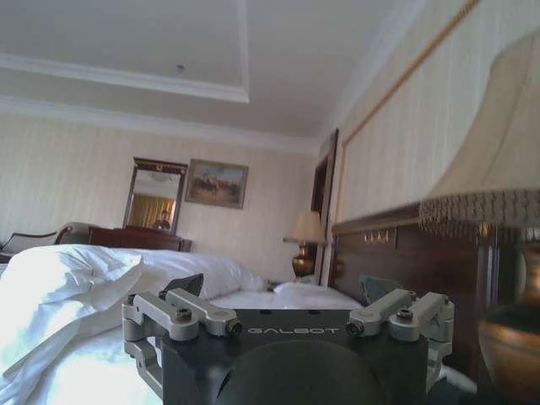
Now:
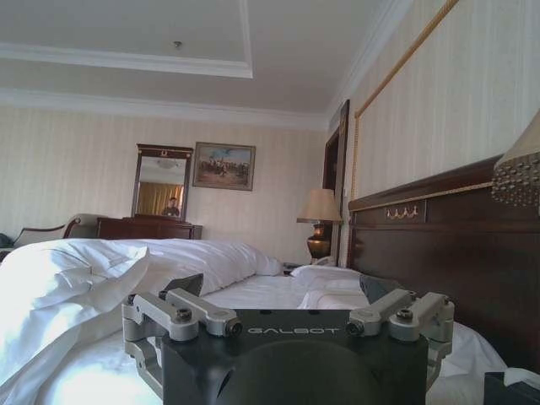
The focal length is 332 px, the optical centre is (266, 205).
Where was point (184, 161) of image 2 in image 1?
[178, 176]
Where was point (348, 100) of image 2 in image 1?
[337, 129]
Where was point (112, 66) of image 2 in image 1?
[116, 83]
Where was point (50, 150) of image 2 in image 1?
[47, 158]
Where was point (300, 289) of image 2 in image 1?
[282, 304]
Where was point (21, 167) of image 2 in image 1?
[17, 173]
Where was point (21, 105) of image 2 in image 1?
[23, 113]
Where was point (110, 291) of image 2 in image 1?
[107, 292]
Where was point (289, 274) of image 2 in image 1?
[272, 291]
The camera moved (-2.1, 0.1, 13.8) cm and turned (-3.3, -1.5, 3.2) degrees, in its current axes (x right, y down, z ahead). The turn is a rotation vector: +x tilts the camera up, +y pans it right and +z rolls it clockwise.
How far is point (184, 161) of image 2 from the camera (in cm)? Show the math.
Same point in image 1: (178, 176)
Lens distortion: small
With the camera's turn undone = (178, 176) rotated by (3.3, 1.5, -3.2) degrees = (185, 162)
Parallax in x = 185 − 184 = 1 px, too small to triangulate
Depth ≈ 419.2 cm
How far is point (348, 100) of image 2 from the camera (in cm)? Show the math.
Same point in image 1: (337, 129)
Lens distortion: small
With the camera's turn undone = (337, 129) rotated by (3.3, 1.5, -3.2) degrees = (342, 104)
Parallax in x = 342 − 348 = -6 px, too small to triangulate
Depth ≈ 314.8 cm
